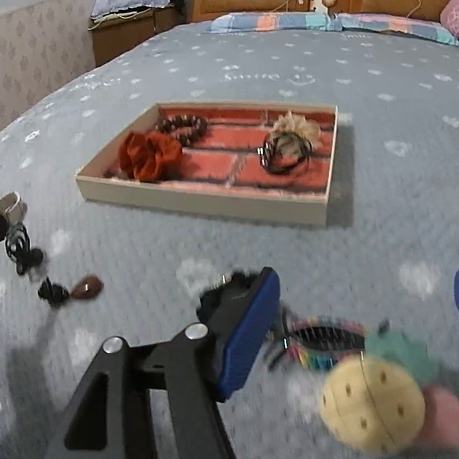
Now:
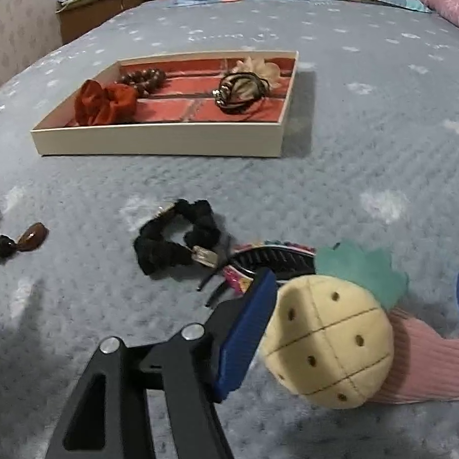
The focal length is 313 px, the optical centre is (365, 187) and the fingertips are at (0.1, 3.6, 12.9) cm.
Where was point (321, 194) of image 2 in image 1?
[364, 268]
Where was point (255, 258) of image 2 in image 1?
[311, 334]
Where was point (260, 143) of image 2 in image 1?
[306, 213]
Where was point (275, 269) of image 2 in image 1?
[329, 344]
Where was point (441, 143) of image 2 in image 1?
out of view
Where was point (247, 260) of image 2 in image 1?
[304, 335]
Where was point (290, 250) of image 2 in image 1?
[342, 330]
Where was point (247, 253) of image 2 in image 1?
[305, 330]
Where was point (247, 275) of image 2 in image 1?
[306, 350]
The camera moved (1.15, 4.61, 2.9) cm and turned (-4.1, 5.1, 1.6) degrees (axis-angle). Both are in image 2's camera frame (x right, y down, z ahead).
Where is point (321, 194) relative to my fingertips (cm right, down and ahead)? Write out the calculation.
Same point in image 1: (364, 268)
Lens distortion: small
Without the rotation = (364, 268) rotated by (4.1, -5.1, -1.6) degrees = (338, 245)
Disparity in y = 245 - 194 = 51 px
Pixels from centre = 245 - 187 = 58 px
Depth = (focal length * move down - pixels from centre * move ahead) / disparity = (313 * 4.61 - 58 * 2.9) / 51 = (1442.93 - 168.2) / 51 = 1274.73 / 51 = 25.0 cm
Right of the camera = (x - centre x) * depth / focal length = (321 - 365) * 25.0 / 313 = -3.5 cm
Down from the camera = (y - centre y) * depth / focal length = (194 - 187) * 25.0 / 313 = 0.6 cm
From the fingertips = (right, down, depth) - fingertips = (-3.5, 0.6, 25.0) - (0.1, 3.6, 12.9) = (-3.6, -3.0, 12.1) cm
Between the fingers? no
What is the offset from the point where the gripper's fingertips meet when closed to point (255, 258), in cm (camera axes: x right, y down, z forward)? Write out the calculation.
Same point in image 1: (311, 334)
Lens distortion: too large to triangulate
Estimated depth: about 16.7 cm
Right of the camera: about -6.3 cm
Down from the camera: about 4.1 cm
From the fingertips = (right, down, depth) - fingertips = (-6.3, 4.1, 16.7) - (0.1, 3.6, 12.9) = (-6.4, 0.5, 3.8) cm
Between the fingers? no
